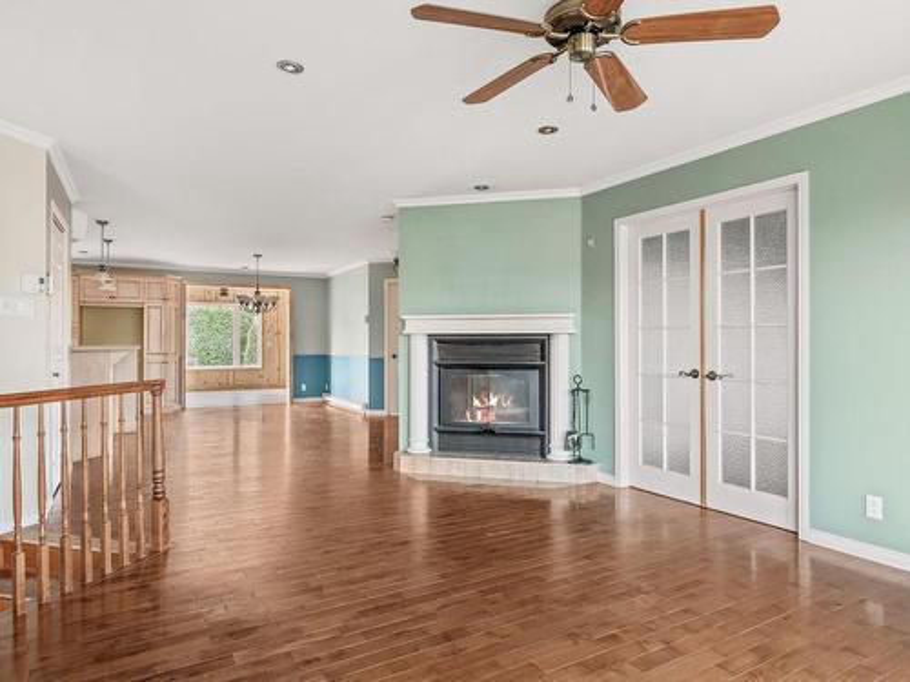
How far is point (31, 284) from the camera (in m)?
3.92
